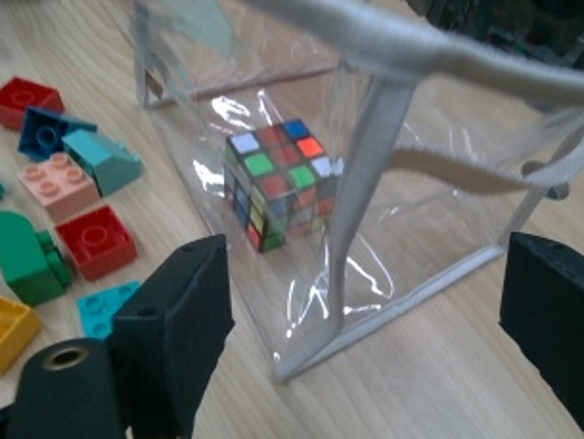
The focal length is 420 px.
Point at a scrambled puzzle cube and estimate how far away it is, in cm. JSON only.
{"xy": [282, 173], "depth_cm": 24.8}
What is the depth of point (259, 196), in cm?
24.1
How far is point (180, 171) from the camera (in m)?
0.30
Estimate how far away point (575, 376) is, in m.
0.07
